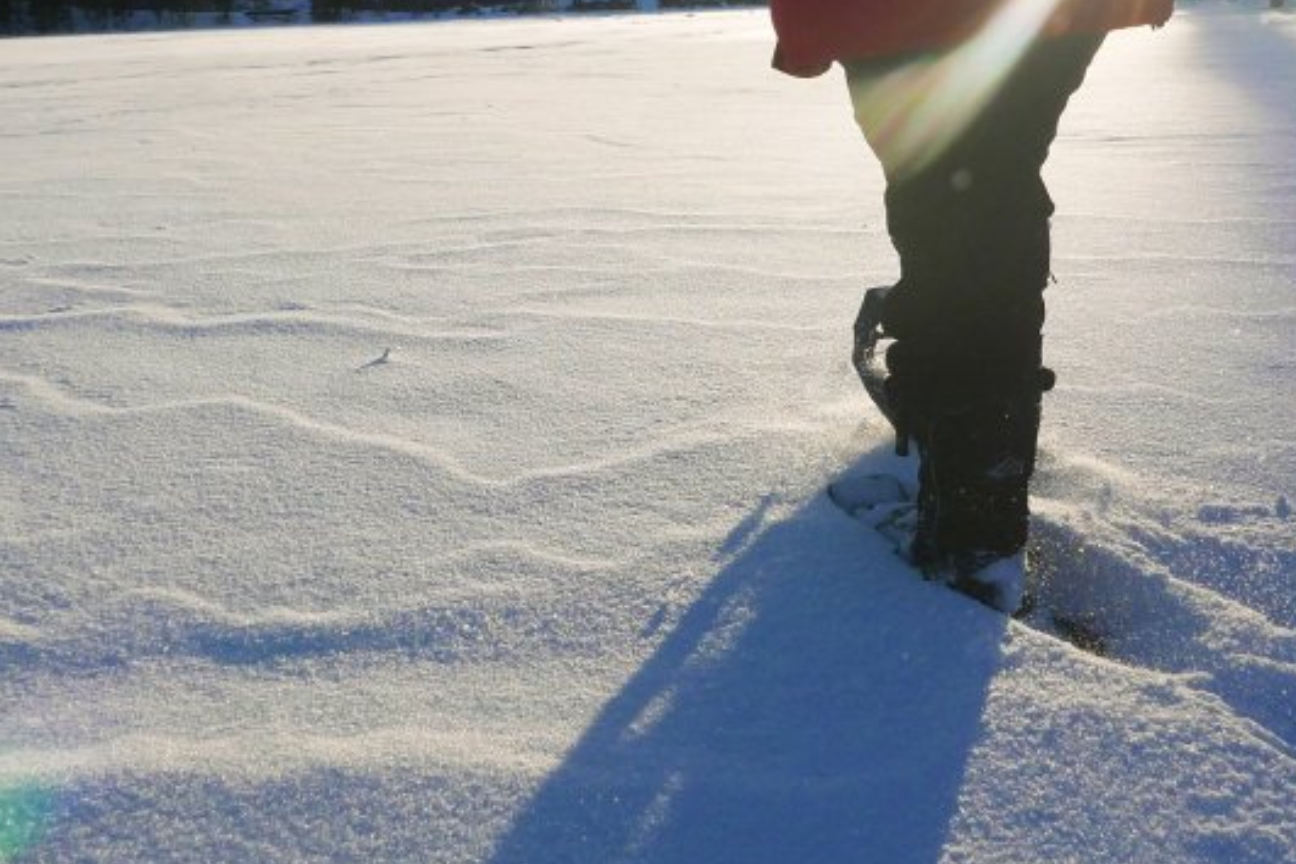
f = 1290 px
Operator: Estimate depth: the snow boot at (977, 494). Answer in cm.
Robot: Around 186.4 cm.
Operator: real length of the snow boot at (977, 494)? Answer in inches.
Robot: Around 11.4 in.
